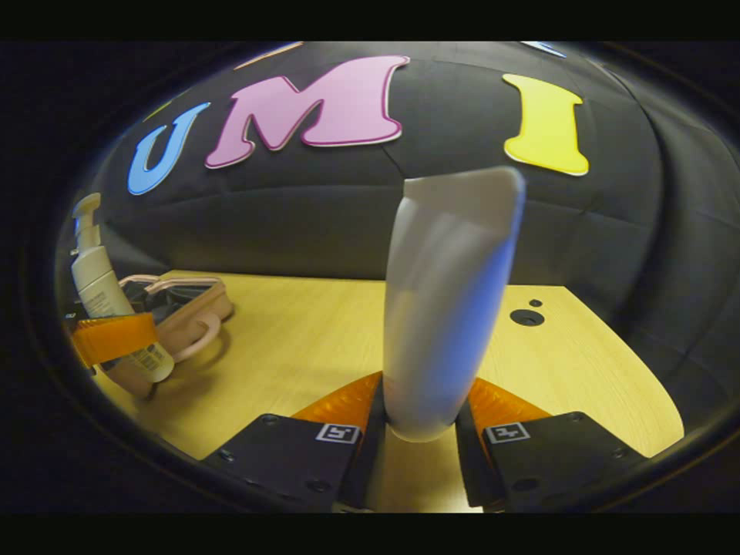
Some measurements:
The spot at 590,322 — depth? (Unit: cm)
24.8 centimeters
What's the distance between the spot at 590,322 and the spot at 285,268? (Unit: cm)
60.2 centimeters
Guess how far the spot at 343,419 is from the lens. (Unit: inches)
3.2 inches
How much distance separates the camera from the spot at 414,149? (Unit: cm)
29.5 centimeters
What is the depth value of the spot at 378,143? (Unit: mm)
296 millimeters
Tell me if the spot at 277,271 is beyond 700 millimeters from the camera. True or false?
false
